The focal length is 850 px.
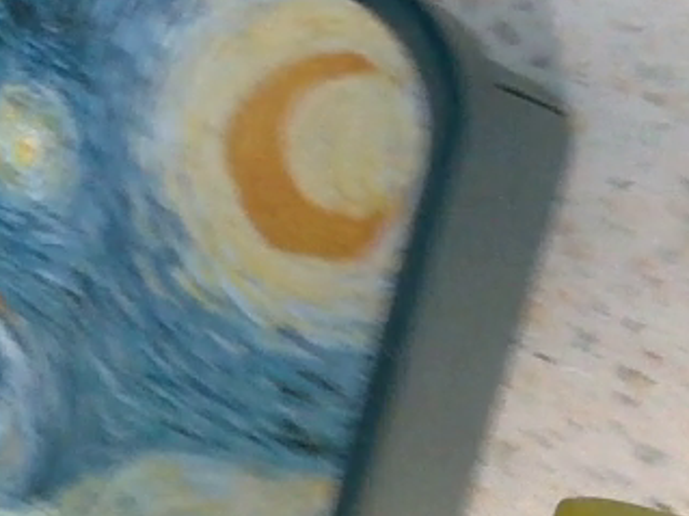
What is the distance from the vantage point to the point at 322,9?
0.258 ft

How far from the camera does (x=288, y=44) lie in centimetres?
8.0

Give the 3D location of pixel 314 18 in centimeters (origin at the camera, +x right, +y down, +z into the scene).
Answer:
(-0.3, -2.3, 7.9)

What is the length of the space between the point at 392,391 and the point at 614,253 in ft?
0.247

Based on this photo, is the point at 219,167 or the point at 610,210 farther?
the point at 610,210

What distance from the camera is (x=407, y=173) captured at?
77 millimetres

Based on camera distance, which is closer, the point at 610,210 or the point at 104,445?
the point at 104,445

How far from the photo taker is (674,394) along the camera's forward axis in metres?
0.142

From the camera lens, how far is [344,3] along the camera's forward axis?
78mm

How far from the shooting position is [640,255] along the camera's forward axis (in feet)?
0.468

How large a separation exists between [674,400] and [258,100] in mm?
93

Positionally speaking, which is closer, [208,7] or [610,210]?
[208,7]

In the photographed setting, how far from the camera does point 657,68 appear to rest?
0.139 meters

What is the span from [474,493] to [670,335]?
4.3 cm

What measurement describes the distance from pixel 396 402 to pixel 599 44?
0.279 ft

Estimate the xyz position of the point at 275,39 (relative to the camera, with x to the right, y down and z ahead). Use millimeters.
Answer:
(-7, -21, 81)

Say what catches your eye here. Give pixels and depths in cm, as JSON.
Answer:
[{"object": "lid", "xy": [1, 197], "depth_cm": 9.7}]

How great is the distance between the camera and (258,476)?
8.6cm
